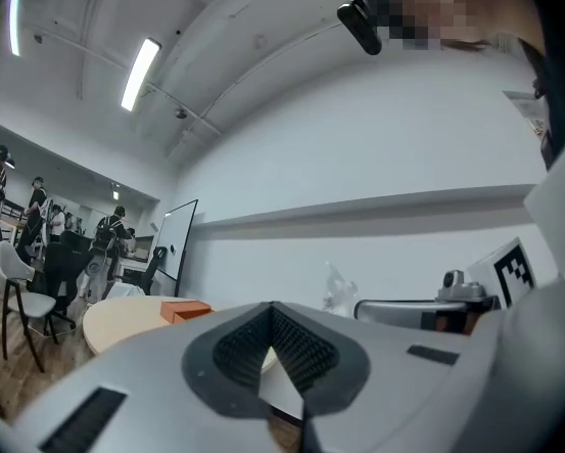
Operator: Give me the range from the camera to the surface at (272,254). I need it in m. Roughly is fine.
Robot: 1.14m
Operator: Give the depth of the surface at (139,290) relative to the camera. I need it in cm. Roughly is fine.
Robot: 118cm
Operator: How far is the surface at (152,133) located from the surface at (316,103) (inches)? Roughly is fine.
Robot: 124in
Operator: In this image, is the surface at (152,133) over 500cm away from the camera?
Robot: no
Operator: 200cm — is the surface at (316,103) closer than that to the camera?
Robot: yes
